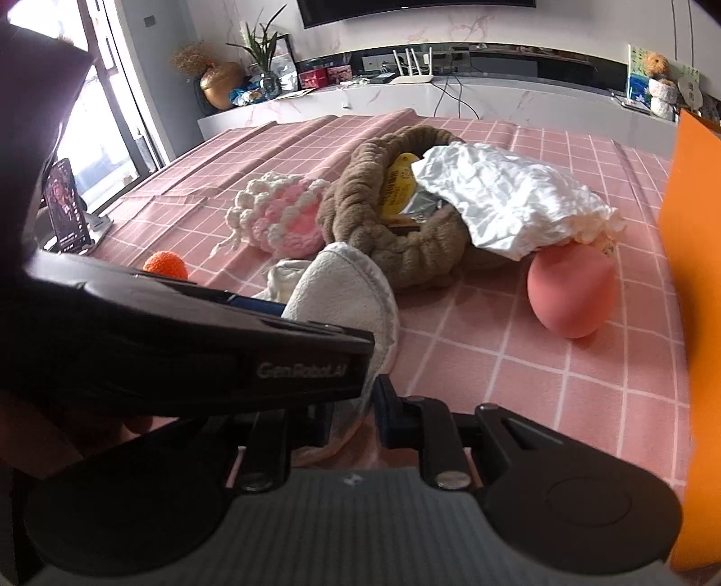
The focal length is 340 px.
Does the spot at (345, 29) sit beyond the 0.6 meters mark from the camera?
[a] Yes
[b] No
a
Which is further into the scene, the spot at (235, 162) or the spot at (279, 29)?
[a] the spot at (279, 29)
[b] the spot at (235, 162)
a
Answer this for the image: the spot at (551, 185) closer to the camera than the spot at (116, 195)?
[a] No
[b] Yes
b
How far is the spot at (551, 185) away from the spot at (302, 74)?
[a] 2.0 meters
[b] 4.4 meters
a
Please report the distance between the lens and the spot at (294, 349). Roughly is fine.
0.1 meters
